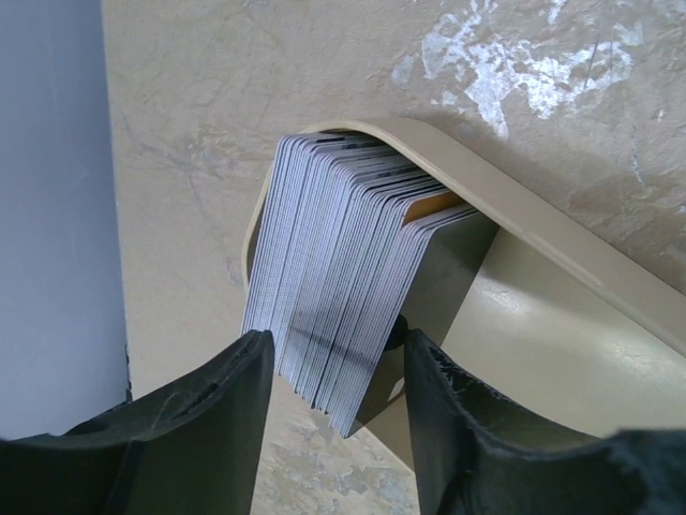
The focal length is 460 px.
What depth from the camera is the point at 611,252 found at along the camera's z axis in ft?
0.453

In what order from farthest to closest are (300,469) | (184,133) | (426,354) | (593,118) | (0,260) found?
(0,260) → (300,469) → (184,133) → (593,118) → (426,354)

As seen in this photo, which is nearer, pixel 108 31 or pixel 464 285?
pixel 464 285

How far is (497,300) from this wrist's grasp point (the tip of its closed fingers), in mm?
66

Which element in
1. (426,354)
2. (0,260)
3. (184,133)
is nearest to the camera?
(426,354)

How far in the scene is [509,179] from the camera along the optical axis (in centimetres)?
15.4

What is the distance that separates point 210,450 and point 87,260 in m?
0.335

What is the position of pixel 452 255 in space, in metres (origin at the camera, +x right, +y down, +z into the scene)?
(0.034, 0.000, 0.140)

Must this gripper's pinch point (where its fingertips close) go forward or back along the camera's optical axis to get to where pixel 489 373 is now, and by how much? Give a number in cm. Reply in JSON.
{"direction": "forward", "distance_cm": 3.8}

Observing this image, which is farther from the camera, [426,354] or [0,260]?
[0,260]

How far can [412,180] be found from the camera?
13.5 centimetres

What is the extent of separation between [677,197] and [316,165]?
10.7cm

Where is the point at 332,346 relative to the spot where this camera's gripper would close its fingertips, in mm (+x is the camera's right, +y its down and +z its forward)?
(-2, 2, -2)

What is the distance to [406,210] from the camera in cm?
12.0

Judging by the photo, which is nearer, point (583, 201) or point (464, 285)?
point (583, 201)

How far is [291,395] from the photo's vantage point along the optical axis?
0.870 ft

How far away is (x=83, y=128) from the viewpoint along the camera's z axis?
0.326m

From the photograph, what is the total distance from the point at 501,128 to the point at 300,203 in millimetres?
75

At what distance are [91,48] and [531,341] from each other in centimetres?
32.2

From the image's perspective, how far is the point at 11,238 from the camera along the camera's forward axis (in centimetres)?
31.7

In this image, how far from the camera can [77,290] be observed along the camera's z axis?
372mm

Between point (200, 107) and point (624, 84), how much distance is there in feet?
0.617

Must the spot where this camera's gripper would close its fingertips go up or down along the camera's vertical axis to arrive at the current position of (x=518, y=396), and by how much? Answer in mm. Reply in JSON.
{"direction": "down", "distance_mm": 29}

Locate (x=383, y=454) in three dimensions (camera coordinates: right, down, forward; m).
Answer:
(0.021, 0.102, 0.236)

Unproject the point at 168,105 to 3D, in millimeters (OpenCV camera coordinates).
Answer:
(-93, -81, 249)

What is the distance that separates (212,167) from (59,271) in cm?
19.1

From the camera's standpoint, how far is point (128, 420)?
0.076 meters
